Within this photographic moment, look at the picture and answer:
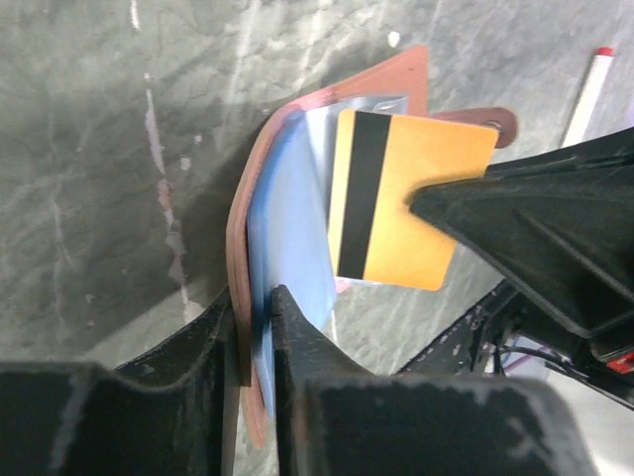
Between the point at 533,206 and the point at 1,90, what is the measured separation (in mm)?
162

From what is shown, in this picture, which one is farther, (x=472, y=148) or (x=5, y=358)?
(x=472, y=148)

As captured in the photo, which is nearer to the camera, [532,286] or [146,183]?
[146,183]

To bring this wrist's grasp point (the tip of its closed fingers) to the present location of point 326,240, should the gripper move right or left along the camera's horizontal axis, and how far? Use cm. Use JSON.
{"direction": "right", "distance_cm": 2.4}

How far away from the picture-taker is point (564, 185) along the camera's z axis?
0.144m

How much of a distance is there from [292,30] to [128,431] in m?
0.142

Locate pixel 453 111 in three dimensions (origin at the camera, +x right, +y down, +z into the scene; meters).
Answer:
(0.070, -0.065, 0.229)

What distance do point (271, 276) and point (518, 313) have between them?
392 millimetres

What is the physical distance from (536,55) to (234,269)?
28.3 cm

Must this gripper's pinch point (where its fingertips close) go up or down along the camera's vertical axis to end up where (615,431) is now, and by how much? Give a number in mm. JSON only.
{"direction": "down", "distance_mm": 371}

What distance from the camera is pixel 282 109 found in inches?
6.15

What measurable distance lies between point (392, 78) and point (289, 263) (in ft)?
0.320

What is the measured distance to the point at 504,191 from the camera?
6.02 inches

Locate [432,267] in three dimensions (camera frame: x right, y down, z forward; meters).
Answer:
(0.049, 0.013, 0.191)

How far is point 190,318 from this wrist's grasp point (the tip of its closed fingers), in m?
0.033

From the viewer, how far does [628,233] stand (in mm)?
148

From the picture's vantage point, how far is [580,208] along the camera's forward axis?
0.487 ft

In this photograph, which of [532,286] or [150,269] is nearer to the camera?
[150,269]

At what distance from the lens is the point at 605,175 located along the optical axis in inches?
5.53

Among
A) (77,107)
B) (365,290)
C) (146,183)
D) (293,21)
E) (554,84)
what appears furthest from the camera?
(554,84)

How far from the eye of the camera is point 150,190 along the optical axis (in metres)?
0.130

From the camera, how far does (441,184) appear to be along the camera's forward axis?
0.539 ft

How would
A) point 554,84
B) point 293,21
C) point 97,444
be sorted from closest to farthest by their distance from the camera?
point 97,444
point 293,21
point 554,84

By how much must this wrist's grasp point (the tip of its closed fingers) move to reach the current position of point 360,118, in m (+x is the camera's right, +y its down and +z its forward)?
(0.036, -0.062, 0.009)

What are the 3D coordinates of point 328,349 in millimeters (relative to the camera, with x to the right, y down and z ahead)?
(2, 23, 90)

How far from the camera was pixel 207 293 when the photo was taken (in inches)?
6.36

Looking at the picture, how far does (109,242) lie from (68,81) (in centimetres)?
4.7
